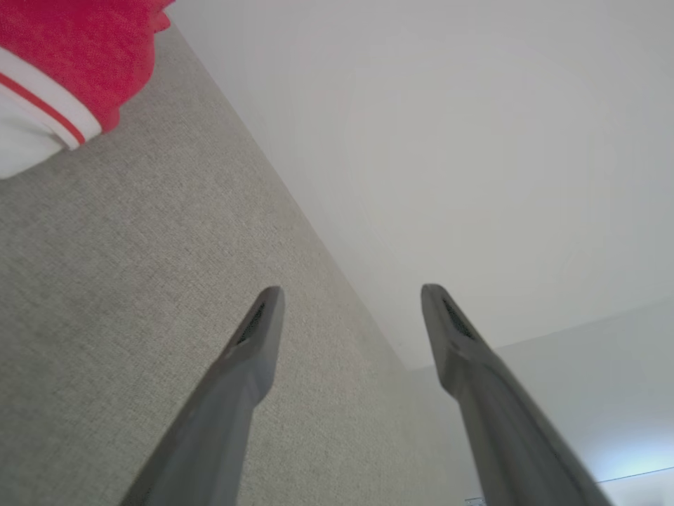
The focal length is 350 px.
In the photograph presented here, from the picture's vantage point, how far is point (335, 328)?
14.73 inches

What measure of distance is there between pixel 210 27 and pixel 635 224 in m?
0.790

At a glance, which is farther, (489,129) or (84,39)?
(489,129)

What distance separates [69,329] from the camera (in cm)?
15.5

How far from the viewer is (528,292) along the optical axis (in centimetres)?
72.0

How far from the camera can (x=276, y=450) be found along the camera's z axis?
23.3 centimetres

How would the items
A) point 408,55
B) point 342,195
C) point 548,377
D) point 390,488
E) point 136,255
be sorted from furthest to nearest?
1. point 548,377
2. point 342,195
3. point 408,55
4. point 390,488
5. point 136,255

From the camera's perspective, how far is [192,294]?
8.57 inches

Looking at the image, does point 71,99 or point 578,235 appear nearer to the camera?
point 71,99

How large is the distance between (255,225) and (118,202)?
0.411ft

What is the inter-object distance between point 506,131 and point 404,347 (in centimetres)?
54.0

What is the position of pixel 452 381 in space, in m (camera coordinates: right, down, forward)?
(0.027, 0.030, 0.080)

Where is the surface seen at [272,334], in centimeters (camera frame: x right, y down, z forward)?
(-1.7, 2.1, 9.2)

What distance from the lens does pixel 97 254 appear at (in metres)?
0.176

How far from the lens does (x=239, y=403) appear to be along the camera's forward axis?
0.237 ft

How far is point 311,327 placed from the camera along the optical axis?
327mm

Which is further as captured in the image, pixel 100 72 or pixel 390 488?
pixel 390 488

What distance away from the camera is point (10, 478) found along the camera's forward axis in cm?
12.4

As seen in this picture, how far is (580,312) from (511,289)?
7.61 inches

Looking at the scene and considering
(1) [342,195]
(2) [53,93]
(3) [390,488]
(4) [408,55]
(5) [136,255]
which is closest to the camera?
(2) [53,93]

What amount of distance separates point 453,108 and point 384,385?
15.94 inches

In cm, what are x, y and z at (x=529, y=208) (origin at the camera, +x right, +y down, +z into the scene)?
(34.4, -8.0, 59.9)

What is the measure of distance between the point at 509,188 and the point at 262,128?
1.384ft
